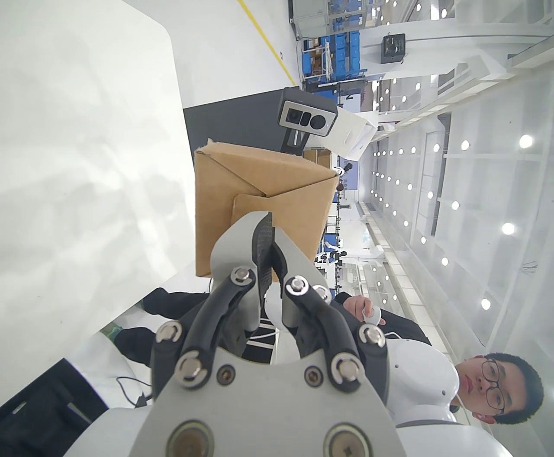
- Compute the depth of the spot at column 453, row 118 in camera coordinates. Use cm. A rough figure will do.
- 466 cm.
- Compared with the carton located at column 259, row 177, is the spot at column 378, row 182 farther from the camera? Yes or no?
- Yes.
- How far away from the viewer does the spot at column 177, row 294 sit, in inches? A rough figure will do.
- 45 in.
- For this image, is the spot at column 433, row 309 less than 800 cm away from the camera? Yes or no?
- Yes.
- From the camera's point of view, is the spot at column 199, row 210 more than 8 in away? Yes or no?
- No.
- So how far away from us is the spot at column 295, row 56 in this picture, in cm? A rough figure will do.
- 470 cm.
